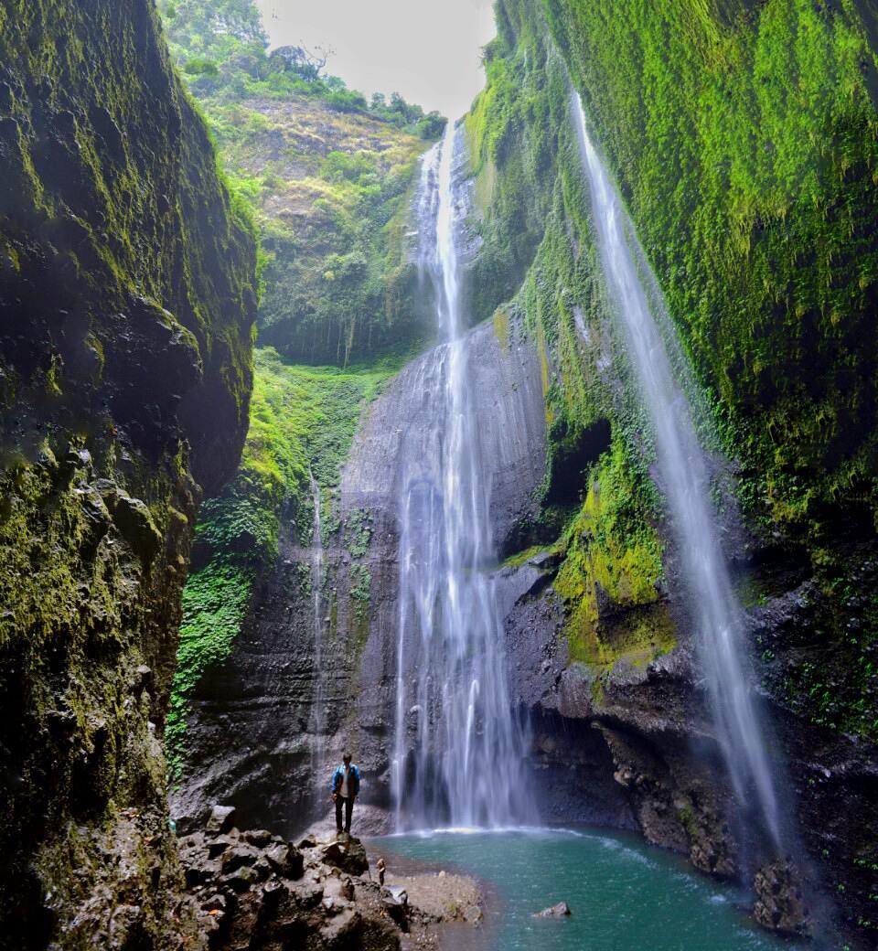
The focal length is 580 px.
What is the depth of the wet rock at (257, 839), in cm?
629.7
